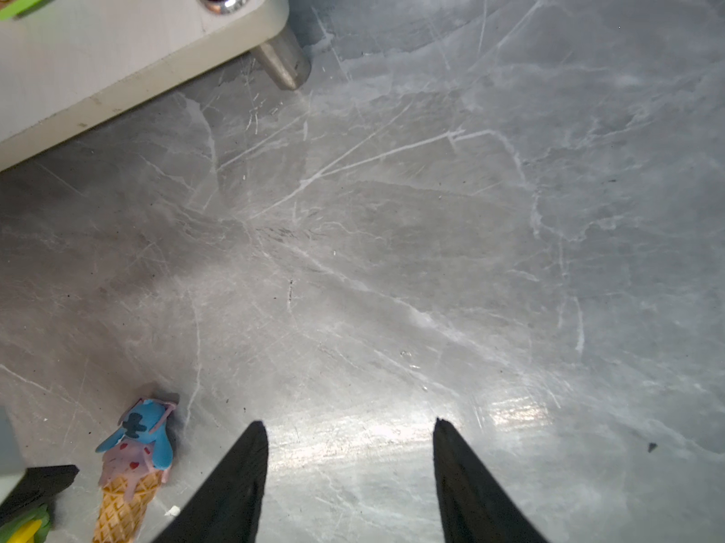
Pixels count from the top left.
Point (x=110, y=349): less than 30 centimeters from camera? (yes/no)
Yes.

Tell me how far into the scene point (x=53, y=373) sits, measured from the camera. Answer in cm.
Estimated at 22.9 centimeters.

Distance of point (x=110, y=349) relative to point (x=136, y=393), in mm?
Somewhere around 36 millimeters.

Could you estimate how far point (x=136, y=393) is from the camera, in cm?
It's 21.6 centimeters away.

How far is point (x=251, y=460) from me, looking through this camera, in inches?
I'd estimate 3.1 inches.

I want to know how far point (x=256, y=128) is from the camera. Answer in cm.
Around 19.2 centimeters.

